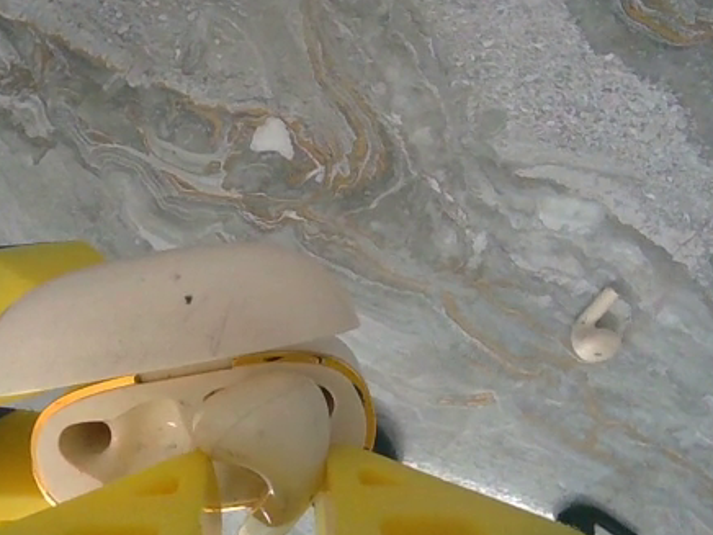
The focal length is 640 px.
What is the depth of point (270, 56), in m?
0.298
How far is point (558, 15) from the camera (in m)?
0.259
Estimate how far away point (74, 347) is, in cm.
7.9
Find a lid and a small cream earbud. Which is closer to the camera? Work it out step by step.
Lid: pixel (170, 311), depth ≈ 8.0 cm
Small cream earbud: pixel (596, 344), depth ≈ 26.0 cm
Comparison: 8.0 < 26.0
Closer to the camera: lid
